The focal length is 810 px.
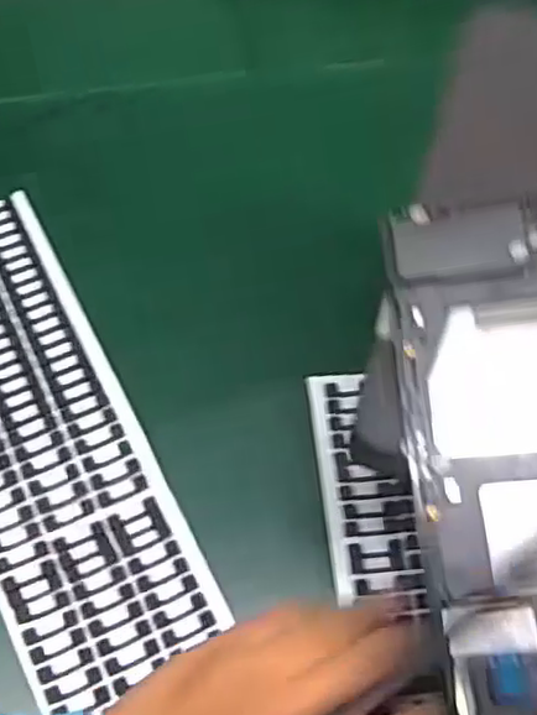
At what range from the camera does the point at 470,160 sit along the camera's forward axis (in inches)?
10.12

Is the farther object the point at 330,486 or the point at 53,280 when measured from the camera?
the point at 53,280

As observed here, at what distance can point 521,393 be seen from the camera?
228mm

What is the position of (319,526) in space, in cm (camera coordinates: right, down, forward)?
(1.8, 6.2, 29.1)

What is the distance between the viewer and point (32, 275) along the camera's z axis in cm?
33.6

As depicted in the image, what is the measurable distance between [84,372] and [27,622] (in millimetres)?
96

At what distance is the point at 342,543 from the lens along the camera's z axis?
288mm

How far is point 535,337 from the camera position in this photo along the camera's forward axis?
23.4cm

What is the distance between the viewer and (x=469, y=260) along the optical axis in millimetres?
240

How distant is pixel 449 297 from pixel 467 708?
0.111m

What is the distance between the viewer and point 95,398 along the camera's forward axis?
0.993 ft

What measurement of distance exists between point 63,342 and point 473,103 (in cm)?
17.1

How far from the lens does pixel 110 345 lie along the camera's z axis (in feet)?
1.030

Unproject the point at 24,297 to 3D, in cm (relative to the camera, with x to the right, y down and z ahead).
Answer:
(-10.1, -2.4, 32.9)

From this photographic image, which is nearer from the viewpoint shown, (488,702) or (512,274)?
(488,702)

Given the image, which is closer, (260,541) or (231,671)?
(231,671)

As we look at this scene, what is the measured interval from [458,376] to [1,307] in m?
0.190

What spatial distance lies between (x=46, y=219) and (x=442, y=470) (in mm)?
214

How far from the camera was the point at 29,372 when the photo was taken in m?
0.309

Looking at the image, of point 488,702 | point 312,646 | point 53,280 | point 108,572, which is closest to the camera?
point 488,702

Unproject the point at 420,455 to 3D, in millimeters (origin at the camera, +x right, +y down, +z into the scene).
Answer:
(41, 27, 222)

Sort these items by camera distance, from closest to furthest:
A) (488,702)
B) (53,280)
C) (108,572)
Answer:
1. (488,702)
2. (108,572)
3. (53,280)

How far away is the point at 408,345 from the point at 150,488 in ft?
0.371
